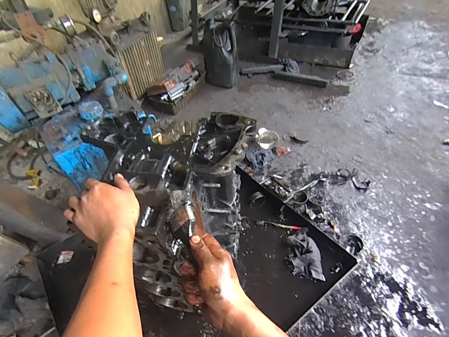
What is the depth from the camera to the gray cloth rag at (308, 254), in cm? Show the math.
Opposite edges: (302, 227), (312, 279)
Real span across the line of sight ≈ 17.3 cm
Apparent span = √((312 - 302)² + (279 - 227)²) = 53 px
Focal length ≈ 250 px
Depth = focal length · real span / apparent span = 250 · 17.3 / 53 = 81.6 cm
